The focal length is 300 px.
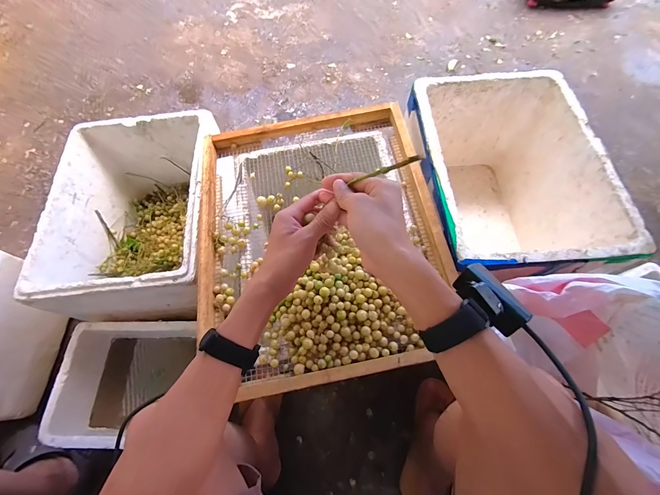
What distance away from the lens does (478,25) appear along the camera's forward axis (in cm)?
126.6

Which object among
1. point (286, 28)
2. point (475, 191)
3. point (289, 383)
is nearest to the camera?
point (289, 383)

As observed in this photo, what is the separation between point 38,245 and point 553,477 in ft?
2.978

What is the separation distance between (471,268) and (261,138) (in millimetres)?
587

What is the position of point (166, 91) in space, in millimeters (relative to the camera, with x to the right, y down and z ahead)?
(-643, -612, 1188)

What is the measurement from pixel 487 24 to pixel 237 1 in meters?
1.107

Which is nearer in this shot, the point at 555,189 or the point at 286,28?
the point at 555,189

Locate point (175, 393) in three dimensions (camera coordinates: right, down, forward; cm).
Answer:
(-15.5, 14.7, 30.2)

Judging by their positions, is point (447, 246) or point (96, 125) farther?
point (96, 125)

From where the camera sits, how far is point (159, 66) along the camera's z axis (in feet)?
4.069

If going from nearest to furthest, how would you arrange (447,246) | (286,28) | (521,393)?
(521,393), (447,246), (286,28)

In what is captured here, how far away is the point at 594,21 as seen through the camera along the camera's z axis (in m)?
1.239

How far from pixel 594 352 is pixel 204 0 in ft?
6.238

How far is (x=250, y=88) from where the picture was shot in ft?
3.938

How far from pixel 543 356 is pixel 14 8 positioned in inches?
87.34

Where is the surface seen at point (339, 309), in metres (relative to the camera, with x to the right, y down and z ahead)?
(0.016, 0.106, 0.513)

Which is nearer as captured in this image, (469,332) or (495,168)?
(469,332)

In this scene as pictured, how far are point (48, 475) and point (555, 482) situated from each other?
3.011 ft

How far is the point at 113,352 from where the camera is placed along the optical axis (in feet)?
2.583

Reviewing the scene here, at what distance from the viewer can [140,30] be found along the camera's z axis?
1.282 meters

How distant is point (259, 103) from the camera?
3.829 feet

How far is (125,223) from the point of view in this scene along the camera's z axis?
0.893 m

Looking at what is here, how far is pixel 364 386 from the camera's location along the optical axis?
746 mm
